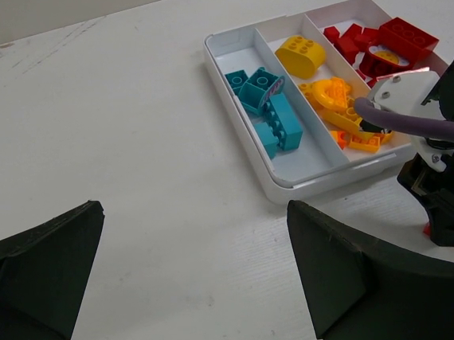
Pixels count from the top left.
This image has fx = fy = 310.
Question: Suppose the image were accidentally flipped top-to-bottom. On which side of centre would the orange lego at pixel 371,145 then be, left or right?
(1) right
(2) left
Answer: (1) right

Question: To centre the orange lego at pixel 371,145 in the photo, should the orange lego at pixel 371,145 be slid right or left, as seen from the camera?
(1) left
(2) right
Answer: (1) left

